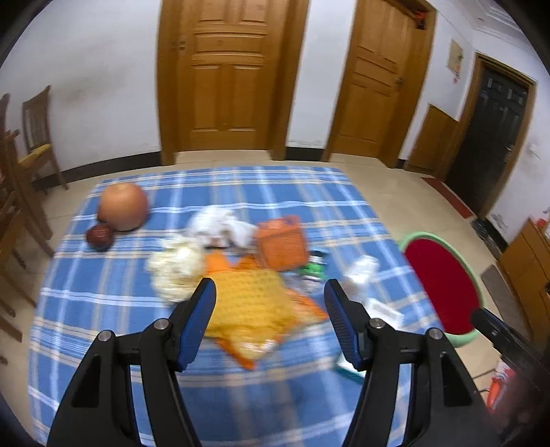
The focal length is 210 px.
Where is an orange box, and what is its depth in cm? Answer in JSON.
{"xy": [283, 242], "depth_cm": 20.8}
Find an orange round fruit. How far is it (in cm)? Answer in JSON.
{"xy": [123, 206], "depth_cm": 22.4}
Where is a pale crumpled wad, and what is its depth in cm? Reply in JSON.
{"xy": [175, 266], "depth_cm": 16.9}
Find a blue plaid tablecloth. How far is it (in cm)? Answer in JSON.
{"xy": [113, 309], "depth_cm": 17.1}
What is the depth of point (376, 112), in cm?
173.6
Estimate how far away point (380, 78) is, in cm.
146.3
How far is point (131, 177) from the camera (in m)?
0.352
